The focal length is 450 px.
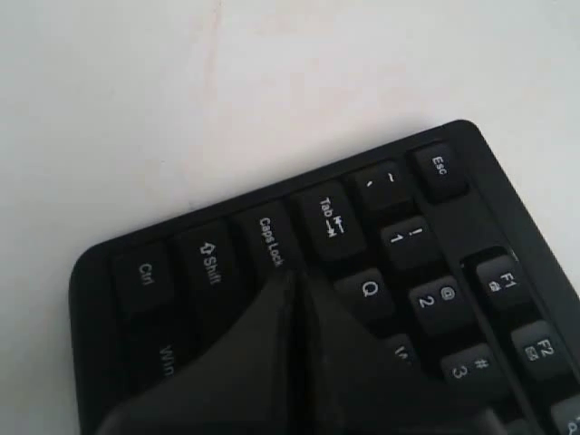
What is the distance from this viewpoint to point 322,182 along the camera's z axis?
5.59 inches

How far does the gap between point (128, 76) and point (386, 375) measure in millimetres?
156

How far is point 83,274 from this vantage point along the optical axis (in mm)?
136

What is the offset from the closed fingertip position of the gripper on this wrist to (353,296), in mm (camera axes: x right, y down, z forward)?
(17, -6, 6)

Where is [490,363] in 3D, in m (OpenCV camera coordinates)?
(0.053, 0.043, 0.119)

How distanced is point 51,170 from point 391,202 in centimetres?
12.0

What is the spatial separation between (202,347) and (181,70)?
110 millimetres

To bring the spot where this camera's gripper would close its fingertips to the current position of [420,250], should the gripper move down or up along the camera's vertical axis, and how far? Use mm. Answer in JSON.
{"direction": "up", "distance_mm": 19}

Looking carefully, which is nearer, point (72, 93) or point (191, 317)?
point (191, 317)

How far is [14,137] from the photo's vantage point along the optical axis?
0.166 meters

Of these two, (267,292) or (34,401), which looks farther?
(34,401)

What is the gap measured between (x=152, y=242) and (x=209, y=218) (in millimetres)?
19

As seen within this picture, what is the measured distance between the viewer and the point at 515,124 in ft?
0.563

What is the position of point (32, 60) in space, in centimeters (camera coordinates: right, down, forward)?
(-10.3, -5.5, 18.0)

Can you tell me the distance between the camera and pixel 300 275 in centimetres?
11.2

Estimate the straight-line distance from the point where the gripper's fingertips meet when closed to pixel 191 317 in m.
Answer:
0.030

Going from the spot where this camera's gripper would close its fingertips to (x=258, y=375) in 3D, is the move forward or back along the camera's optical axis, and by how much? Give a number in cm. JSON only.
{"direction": "back", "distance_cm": 5.4}

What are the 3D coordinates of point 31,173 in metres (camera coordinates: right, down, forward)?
(-0.092, -0.009, 0.161)

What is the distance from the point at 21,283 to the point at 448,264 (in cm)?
13.4

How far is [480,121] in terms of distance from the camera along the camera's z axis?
0.565ft

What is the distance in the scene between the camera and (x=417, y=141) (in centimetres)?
14.7

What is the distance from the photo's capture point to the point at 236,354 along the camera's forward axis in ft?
0.243

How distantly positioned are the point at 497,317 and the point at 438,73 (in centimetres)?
10.0

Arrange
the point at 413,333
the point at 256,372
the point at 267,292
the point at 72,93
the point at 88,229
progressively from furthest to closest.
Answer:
the point at 72,93
the point at 88,229
the point at 413,333
the point at 267,292
the point at 256,372

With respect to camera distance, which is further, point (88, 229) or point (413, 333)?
point (88, 229)

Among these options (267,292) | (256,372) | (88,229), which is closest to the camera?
(256,372)

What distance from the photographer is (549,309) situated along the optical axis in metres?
0.125
